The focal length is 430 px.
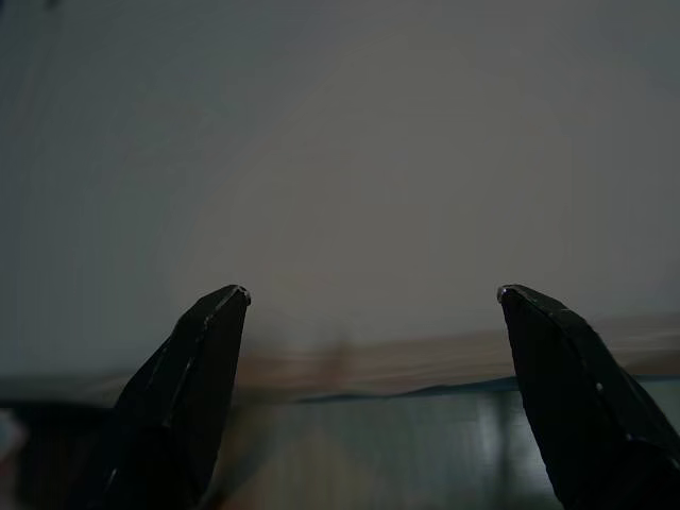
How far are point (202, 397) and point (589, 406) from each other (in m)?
0.067

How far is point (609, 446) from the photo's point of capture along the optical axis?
2.66 inches

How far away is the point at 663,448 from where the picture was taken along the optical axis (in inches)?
2.43

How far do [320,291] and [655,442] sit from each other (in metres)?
0.277

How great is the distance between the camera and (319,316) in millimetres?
327

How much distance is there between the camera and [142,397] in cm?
6.8

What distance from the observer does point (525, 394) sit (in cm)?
9.6

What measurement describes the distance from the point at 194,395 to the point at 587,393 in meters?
0.067

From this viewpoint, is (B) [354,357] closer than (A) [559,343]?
No

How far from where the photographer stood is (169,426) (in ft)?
0.214

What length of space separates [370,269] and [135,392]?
0.266m

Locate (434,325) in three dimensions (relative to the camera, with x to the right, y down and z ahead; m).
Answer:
(0.063, 0.050, 0.304)

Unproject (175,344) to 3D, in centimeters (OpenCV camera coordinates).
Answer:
(-3.1, 1.6, 7.9)

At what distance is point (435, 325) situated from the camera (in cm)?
30.4

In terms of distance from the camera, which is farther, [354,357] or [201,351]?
[354,357]

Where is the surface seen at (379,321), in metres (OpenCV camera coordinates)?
(0.026, 0.049, 0.314)

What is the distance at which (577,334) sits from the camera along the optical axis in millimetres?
81

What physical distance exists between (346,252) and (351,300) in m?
0.039

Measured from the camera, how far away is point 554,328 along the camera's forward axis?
85 mm
